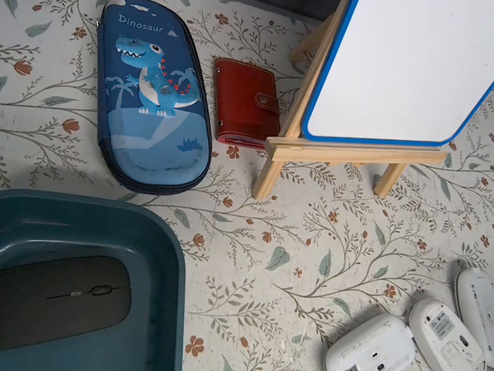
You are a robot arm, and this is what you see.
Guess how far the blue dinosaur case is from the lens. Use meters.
0.336 m.

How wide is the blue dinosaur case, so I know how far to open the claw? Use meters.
0.106 m.

